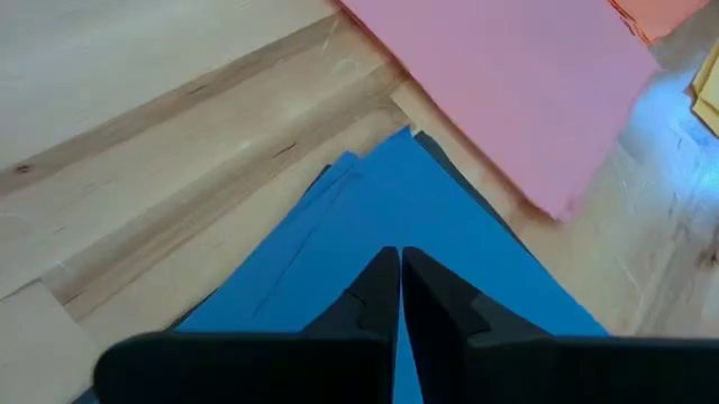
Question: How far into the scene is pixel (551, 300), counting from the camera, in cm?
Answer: 21.8 cm from the camera.

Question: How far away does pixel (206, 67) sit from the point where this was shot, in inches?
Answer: Maybe 7.5 in.

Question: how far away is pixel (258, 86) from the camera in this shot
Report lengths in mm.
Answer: Roughly 197 mm from the viewpoint.

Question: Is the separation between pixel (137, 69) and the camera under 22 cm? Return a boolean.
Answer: True

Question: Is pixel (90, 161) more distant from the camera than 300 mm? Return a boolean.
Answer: False

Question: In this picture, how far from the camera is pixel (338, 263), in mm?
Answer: Pixel (338, 263) sits about 178 mm away.

